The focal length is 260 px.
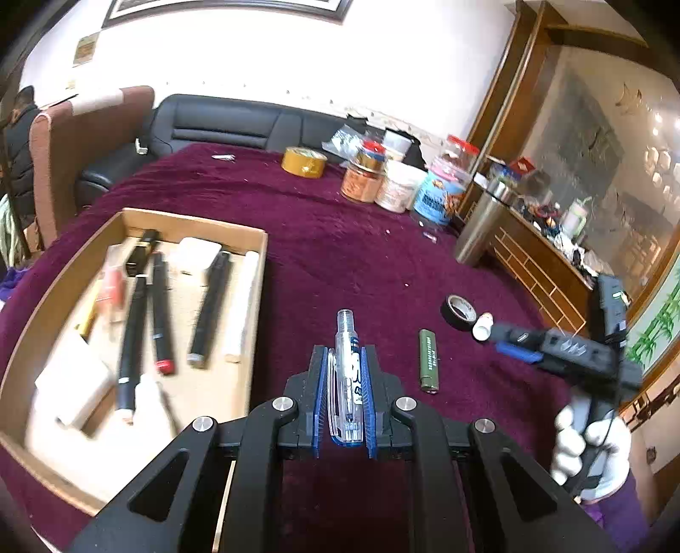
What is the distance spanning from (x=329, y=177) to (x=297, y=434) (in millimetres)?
651

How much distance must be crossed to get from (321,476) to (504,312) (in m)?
0.419

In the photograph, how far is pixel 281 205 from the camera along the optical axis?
430 millimetres

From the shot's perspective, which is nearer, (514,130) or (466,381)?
(466,381)

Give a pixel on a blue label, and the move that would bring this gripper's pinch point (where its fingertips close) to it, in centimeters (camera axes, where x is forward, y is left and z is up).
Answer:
(357, 377), offset (-2.9, -0.7, -0.2)

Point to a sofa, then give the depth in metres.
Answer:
[221, 123], 1.146 metres

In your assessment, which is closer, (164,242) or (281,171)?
(164,242)

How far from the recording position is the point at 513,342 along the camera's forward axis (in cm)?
20.1

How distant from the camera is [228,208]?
1.222 feet

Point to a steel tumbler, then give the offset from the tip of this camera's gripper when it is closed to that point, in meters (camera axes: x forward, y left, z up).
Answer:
[480, 229], offset (0.322, -0.274, 0.148)

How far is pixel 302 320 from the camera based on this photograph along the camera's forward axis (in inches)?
10.05

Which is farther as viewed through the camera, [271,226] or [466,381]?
[271,226]

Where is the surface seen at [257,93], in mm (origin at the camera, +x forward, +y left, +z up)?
(1250, 525, 1221)

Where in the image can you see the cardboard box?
(254, 264)

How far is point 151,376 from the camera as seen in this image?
0.152 metres

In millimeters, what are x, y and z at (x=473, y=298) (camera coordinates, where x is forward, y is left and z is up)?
(407, -227, -18)

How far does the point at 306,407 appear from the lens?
0.077 m

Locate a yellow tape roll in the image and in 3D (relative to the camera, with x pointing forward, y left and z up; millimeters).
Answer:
[304, 161], at (562, 86, 297)

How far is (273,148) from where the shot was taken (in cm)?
127.8

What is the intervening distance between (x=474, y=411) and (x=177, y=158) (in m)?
0.719

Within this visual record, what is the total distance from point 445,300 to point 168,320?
33.1 cm

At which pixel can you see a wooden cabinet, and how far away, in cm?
(543, 272), 85.3 cm

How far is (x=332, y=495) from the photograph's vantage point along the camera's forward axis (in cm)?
13.8
